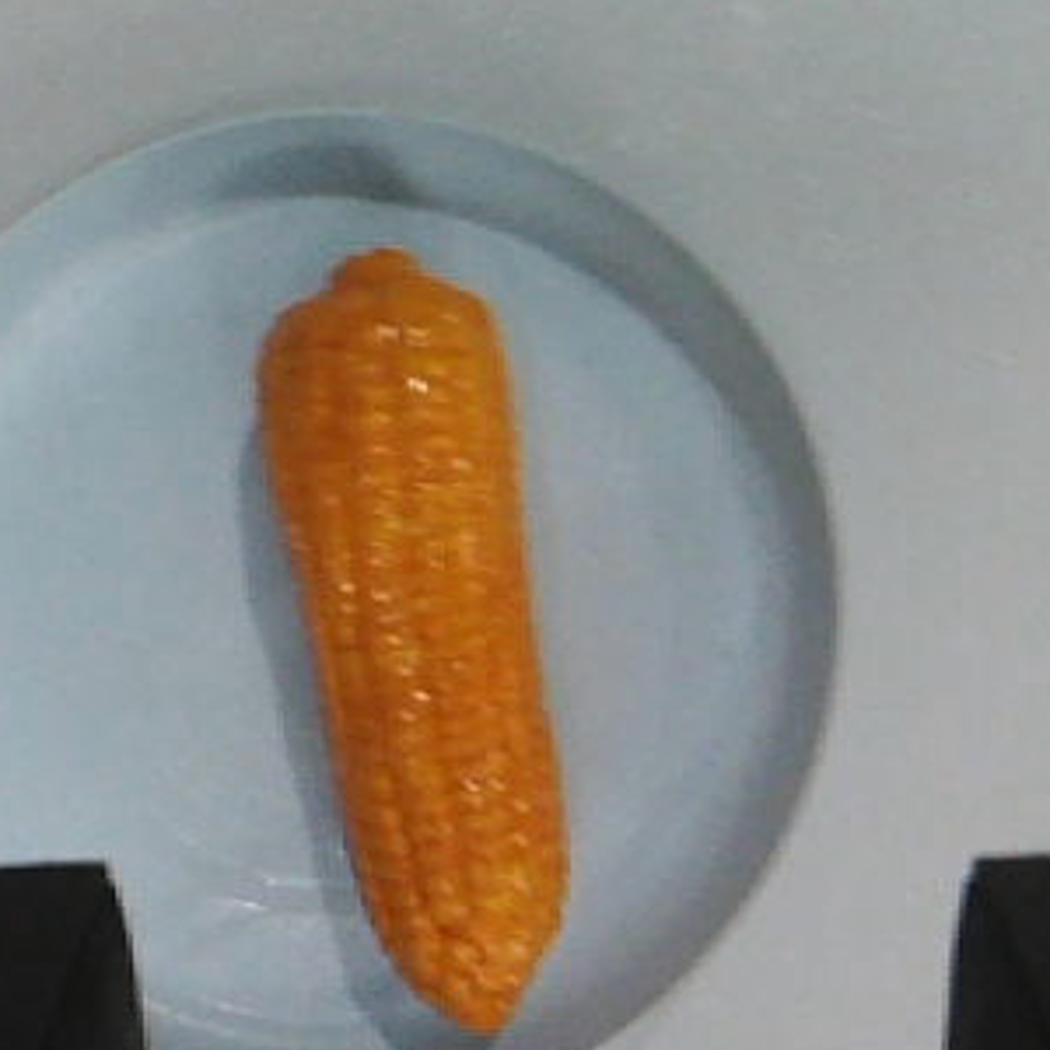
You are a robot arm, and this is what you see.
How wide should I open the fingers to get around the corn at pixel [386, 404] in cm?
Answer:
3.7
wondering how long the corn at pixel [386, 404] is
I need it in cm.
Answer:
13.2
Need the closer of the plate at pixel [68, 673] and the corn at pixel [386, 404] to the camera.
Answer:
corn
